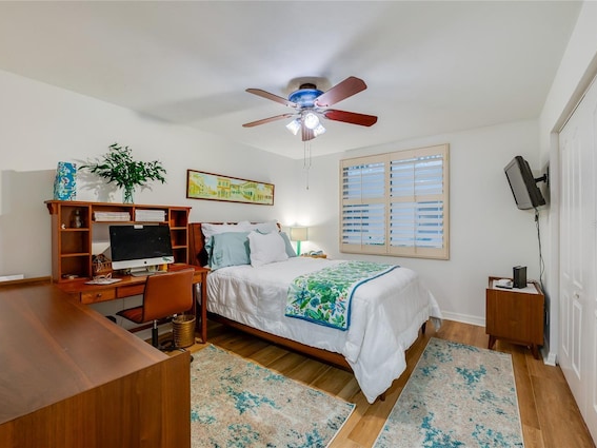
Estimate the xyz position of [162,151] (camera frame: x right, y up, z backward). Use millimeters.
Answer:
(-1588, 849, -3314)

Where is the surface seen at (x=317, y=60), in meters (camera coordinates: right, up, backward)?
(0.14, 1.18, -2.08)

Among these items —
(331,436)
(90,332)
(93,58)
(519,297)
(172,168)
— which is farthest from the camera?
(172,168)

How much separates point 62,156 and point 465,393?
3910 mm

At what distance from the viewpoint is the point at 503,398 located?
213 cm

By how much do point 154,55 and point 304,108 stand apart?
4.00ft

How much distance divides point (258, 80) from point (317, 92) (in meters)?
0.50

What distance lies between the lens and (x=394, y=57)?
2.07 meters

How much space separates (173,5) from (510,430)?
10.6 ft

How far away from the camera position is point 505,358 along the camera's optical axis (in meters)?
2.72

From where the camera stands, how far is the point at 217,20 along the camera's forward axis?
170 centimetres

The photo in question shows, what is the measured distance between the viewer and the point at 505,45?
1958 mm

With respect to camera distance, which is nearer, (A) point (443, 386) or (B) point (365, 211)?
(A) point (443, 386)

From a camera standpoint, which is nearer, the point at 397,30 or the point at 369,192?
the point at 397,30

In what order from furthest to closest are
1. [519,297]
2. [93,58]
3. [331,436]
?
[519,297]
[93,58]
[331,436]

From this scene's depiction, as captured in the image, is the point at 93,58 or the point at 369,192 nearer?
the point at 93,58

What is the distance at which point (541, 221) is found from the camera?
3162 mm

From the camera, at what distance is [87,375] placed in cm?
71

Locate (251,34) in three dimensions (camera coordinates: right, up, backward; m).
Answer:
(-0.30, 1.21, -1.82)

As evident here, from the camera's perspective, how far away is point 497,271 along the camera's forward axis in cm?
356

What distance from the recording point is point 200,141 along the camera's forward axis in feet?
12.2

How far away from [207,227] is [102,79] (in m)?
1.79

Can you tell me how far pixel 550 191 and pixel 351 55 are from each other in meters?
2.22
